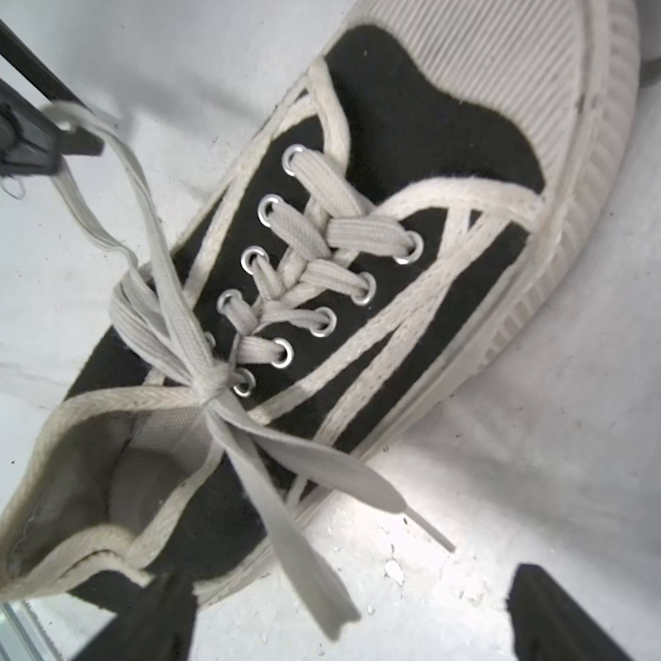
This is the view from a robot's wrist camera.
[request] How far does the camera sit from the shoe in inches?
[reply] 4.2 inches
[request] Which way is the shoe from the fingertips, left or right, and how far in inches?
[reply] 0.4 inches right
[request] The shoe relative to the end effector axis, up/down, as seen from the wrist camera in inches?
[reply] 2.7 inches up
